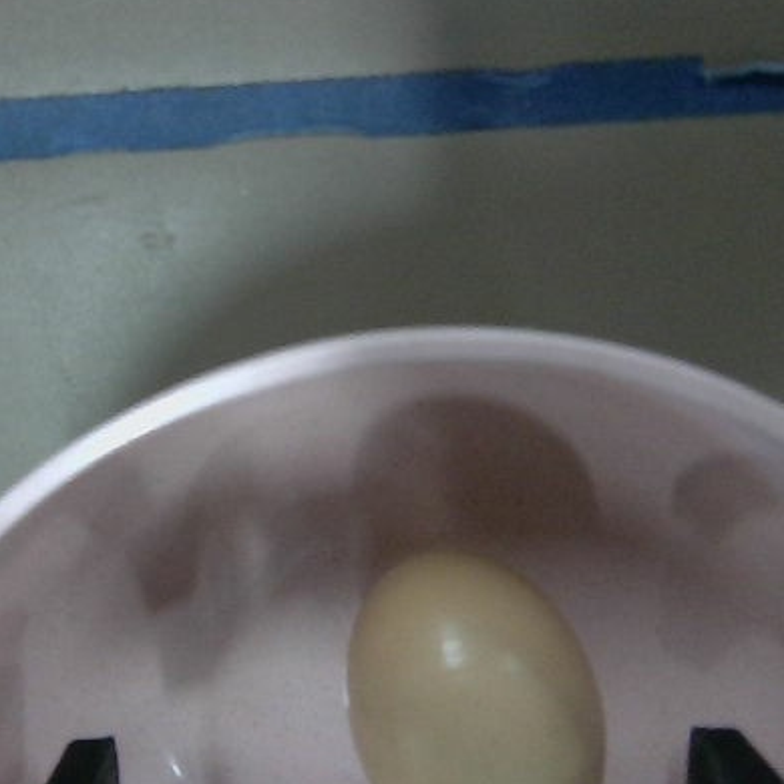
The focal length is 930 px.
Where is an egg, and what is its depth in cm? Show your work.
Position in the image: (475, 708)
Edges: (348, 713), (602, 713)
Size in the image = 602 − 348 = 254 px
Actual size ≈ 4.3 cm
Distance = focal length × actual size / size in the image = 930 × 4.3 / 254 = 15.7 cm
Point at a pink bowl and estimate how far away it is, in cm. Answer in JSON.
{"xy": [153, 594], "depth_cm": 16.4}
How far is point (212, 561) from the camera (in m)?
0.167
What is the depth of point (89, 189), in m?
0.161
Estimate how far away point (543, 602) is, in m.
0.160
